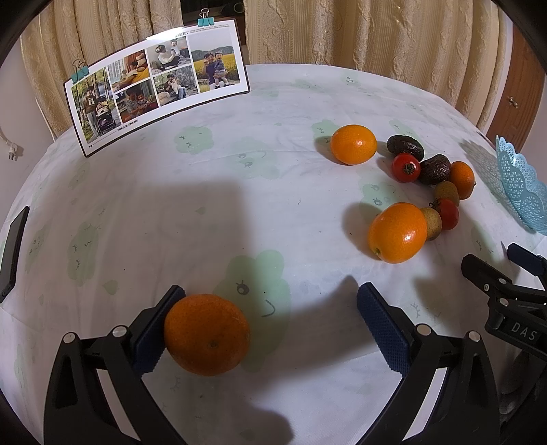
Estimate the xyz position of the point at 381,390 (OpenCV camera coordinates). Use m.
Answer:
(0.062, 0.093, 0.080)

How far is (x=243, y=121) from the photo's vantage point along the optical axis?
239 millimetres

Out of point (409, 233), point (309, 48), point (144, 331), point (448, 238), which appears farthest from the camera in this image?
point (309, 48)

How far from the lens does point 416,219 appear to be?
0.106 m

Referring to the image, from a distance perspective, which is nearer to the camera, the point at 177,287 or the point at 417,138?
the point at 177,287

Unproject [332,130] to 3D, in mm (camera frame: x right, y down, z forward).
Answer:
(73, -114, 223)

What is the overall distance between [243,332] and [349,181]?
5.71 inches

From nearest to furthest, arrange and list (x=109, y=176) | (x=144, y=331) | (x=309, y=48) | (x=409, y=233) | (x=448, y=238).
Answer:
(x=144, y=331), (x=409, y=233), (x=448, y=238), (x=109, y=176), (x=309, y=48)

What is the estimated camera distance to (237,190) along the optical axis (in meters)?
0.167

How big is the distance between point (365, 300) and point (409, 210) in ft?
0.199

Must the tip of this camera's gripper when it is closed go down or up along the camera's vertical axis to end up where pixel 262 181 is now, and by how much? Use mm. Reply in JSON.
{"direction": "up", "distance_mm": 72}

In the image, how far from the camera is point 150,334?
70mm

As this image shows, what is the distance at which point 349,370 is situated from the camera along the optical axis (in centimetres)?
9.0

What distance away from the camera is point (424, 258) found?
0.414ft

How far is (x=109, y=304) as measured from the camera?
0.362 feet

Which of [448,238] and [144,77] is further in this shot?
[144,77]

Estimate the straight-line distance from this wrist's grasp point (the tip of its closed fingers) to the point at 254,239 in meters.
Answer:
0.030

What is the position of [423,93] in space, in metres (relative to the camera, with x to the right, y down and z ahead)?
(0.425, -0.368, 0.379)

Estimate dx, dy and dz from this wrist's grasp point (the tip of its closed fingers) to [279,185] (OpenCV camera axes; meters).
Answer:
(0.007, -0.068, 0.039)

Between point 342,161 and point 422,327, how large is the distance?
0.510 feet

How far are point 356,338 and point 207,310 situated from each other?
82 mm

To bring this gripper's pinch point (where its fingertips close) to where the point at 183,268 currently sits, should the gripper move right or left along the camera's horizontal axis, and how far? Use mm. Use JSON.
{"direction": "left", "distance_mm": 57}

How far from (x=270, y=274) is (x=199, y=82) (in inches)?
12.38

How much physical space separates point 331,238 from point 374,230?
3.1cm

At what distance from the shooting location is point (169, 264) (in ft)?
0.425

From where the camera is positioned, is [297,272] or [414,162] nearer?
[297,272]

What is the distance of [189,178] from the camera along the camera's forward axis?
180mm
